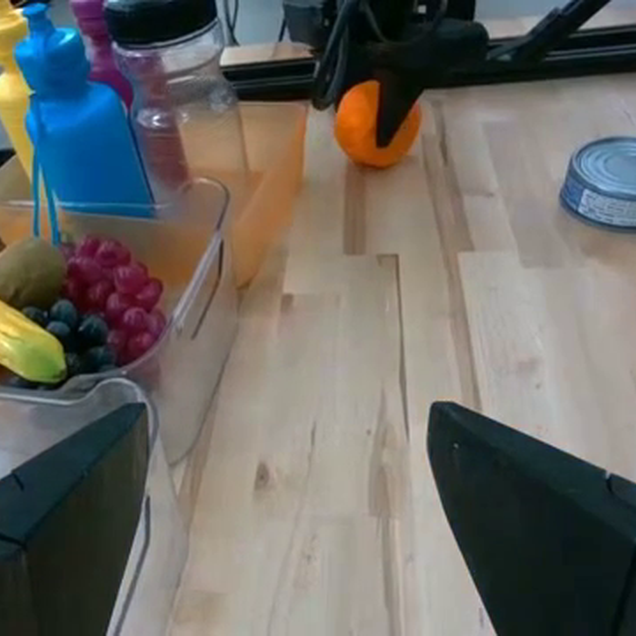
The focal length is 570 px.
In the wrist camera image, the vertical offset of the orange seen at (357, 133) from the gripper's pointing line is 1.6 inches up.
The off-center distance of the orange seen at (357, 133) from the gripper centerline is 3.5 inches right.
